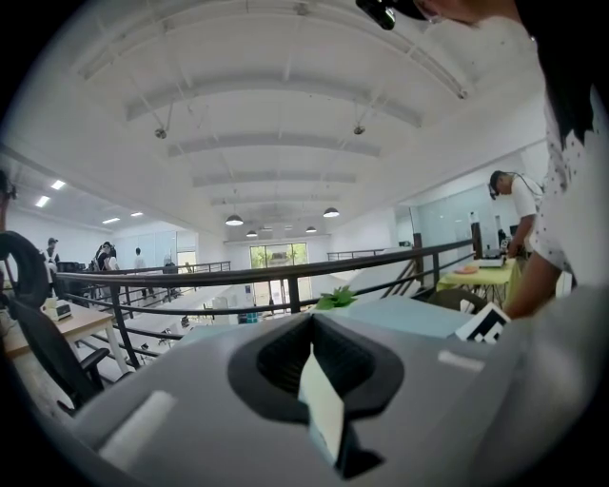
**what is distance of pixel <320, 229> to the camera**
That's 6.48 metres.

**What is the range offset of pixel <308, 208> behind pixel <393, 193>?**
About 2.65 metres further away.

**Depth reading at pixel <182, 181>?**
I'd estimate 3.34 metres.

